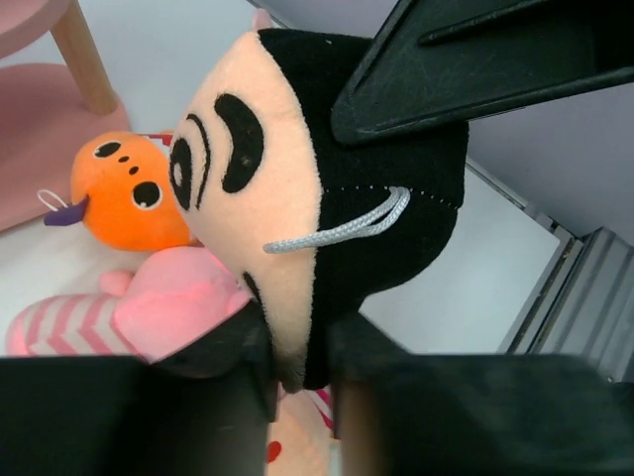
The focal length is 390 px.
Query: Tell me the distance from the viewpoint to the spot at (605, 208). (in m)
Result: Close to 0.473 m.
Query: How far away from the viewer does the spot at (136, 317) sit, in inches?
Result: 11.4 in, roughly.
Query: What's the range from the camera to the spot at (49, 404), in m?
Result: Depth: 0.031 m.
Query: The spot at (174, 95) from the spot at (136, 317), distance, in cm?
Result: It comes to 30.1 cm.
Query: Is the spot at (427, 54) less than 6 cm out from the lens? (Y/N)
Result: N
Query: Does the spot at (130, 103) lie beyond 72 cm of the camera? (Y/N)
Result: N
